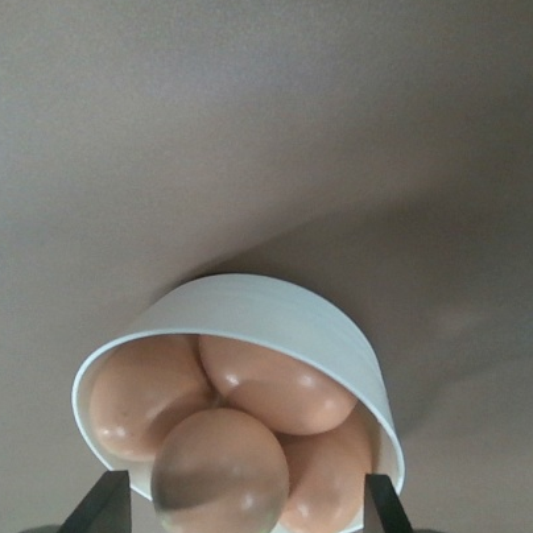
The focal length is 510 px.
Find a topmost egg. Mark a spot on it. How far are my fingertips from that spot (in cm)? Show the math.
Where the fingertips would meet: at (250, 495), depth ~ 16.4 cm
Topmost egg: at (220, 479), depth ~ 14.5 cm
Ahead = object depth - fingertip depth = 14.5 - 16.4 = -1.9 cm
Right of the fingertips ~ -0.7 cm
Down from the fingertips ~ -1.1 cm
Distance = sqrt(ahead**2 + right**2 + down**2) = sqrt((-1.9)**2 + (-0.7)**2 + (-1.1)**2) = 2.3 cm
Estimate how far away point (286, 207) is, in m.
0.166
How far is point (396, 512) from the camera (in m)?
0.128
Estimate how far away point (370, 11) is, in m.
0.127
